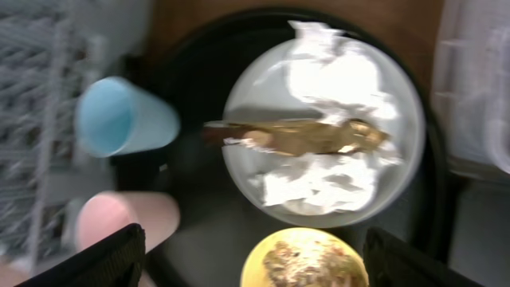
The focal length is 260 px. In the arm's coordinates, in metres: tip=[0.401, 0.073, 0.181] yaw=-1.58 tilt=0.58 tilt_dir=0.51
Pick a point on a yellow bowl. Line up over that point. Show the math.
Yellow bowl: at (253, 276)
Going straight down, the gripper lands at: (304, 191)
Offset right in the picture ≈ -0.056 m
Offset up in the picture ≈ -0.094 m
Picture right, in the arm's axes = (cos(yaw), sin(yaw)) = (cos(-1.58), sin(-1.58)) = (-0.009, -1.000)
Picture up, in the arm's axes = (-sin(yaw), cos(yaw)) = (1.000, -0.009)
Move = offset right × picture right + offset up × picture up = -0.056 × (-0.009, -1.000) + (-0.094) × (1.000, -0.009) = (-0.093, 0.057) m
Goal = tip + move = (0.401, 0.073) + (-0.093, 0.057) = (0.308, 0.130) m
Distance to move = √((-0.093)² + 0.057²) = 0.109 m
Lined up before the move (within 0.02 m)? 0.109 ≥ 0.02, so no
